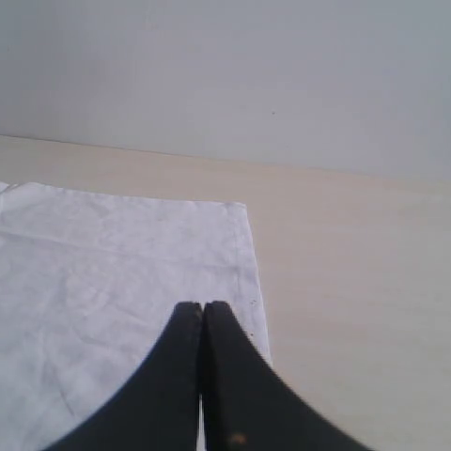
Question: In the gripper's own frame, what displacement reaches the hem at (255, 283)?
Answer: right 5.6cm; down 15.0cm; forward 28.7cm

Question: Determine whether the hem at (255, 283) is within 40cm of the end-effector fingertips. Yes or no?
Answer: yes

